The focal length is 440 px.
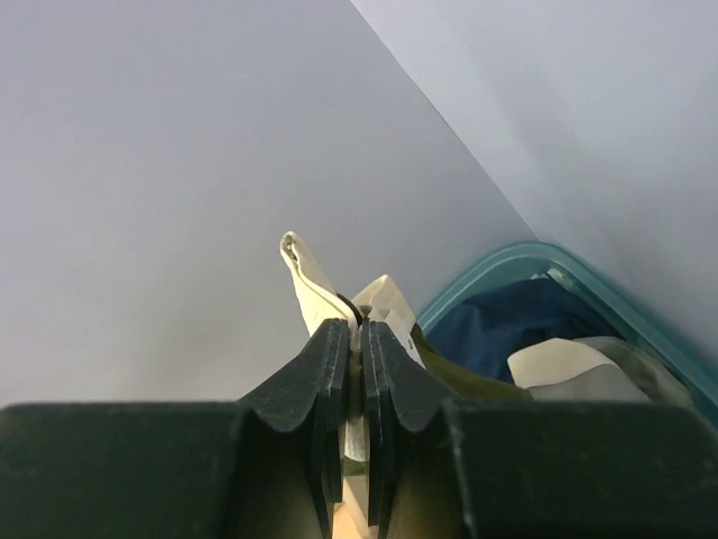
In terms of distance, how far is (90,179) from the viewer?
0.31m

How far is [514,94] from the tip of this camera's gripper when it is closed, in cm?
15.3

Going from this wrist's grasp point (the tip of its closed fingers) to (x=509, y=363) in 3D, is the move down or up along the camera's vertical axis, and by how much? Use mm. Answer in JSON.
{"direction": "down", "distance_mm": 61}

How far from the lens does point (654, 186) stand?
0.18 metres

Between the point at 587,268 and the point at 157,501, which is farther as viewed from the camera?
the point at 587,268

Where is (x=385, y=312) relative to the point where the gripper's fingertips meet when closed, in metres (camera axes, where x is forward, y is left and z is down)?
(0.021, -0.014, -0.002)

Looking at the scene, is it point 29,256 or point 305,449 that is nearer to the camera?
point 305,449

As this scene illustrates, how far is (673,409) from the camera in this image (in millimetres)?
34

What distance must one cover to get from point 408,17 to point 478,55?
0.193 ft

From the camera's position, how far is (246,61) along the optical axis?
304 millimetres

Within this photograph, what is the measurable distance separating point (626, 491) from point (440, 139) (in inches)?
15.17

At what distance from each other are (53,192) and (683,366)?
17.96 inches

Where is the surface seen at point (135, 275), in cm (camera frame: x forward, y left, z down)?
(36.4, 18.3, 0.6)

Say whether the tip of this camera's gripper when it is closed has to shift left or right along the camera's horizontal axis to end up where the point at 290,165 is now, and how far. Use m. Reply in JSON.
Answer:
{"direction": "left", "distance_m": 0.051}

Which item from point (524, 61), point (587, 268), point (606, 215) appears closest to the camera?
point (524, 61)

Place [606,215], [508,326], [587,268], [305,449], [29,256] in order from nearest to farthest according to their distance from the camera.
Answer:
[305,449] → [606,215] → [29,256] → [587,268] → [508,326]

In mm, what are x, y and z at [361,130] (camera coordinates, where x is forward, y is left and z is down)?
(361, -4, -112)

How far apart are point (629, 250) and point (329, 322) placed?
21.4 centimetres

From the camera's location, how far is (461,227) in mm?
453

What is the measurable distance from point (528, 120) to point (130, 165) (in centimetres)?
26.7

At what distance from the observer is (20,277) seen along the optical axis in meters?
0.33

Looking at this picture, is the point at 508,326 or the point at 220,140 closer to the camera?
the point at 220,140

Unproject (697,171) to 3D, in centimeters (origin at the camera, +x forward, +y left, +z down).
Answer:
(15.4, -12.0, -3.4)

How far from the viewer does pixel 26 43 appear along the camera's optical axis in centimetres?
26.0

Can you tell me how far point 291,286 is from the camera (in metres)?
0.42

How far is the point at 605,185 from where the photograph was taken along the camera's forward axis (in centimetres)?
22.0

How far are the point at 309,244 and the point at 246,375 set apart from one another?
0.17 m
